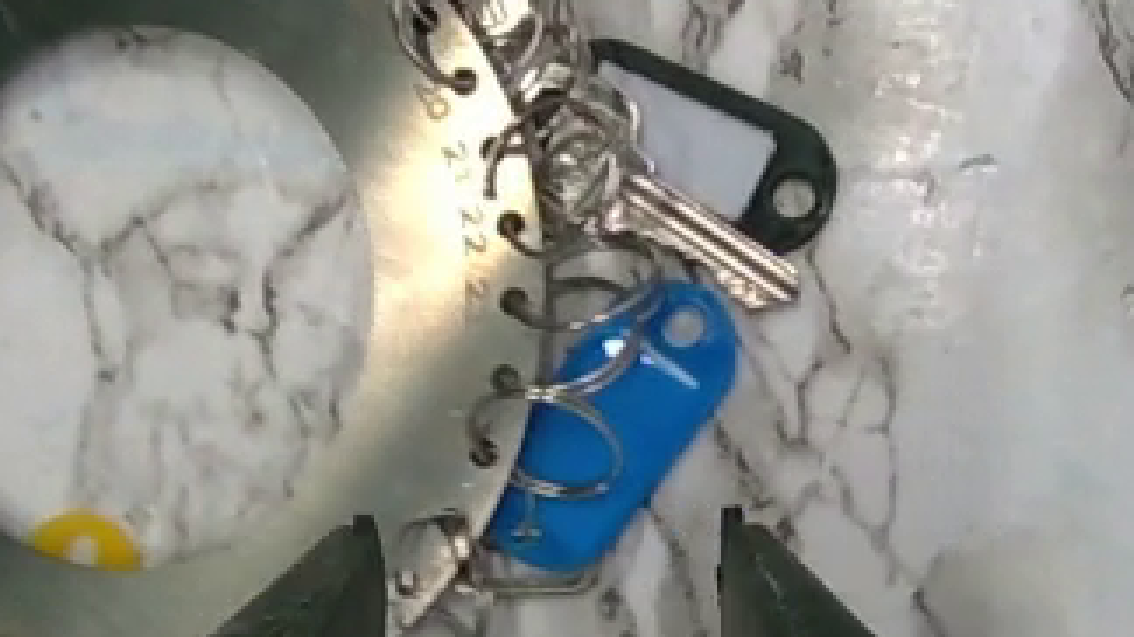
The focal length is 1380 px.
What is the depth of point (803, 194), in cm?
20.6
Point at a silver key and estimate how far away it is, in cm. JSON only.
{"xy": [652, 208], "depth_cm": 20.8}
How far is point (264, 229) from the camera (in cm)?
22.2
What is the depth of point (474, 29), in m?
0.212
